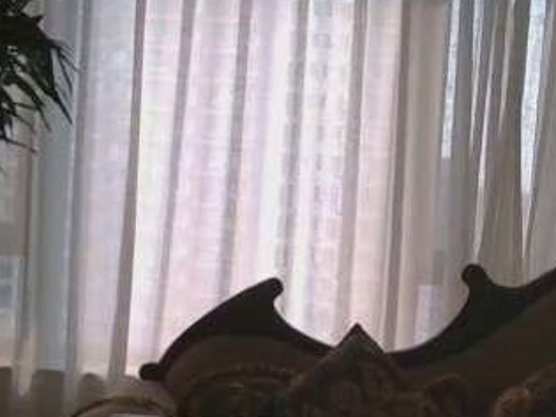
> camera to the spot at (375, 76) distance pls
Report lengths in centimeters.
About 251.9 centimeters.
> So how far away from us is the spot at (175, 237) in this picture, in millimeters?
About 2471 millimeters.
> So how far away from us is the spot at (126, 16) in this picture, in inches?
About 99.1 inches.
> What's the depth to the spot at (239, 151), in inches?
About 98.1 inches.
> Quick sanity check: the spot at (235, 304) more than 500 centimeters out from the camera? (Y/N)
N.
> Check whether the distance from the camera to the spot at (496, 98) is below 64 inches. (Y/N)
N.
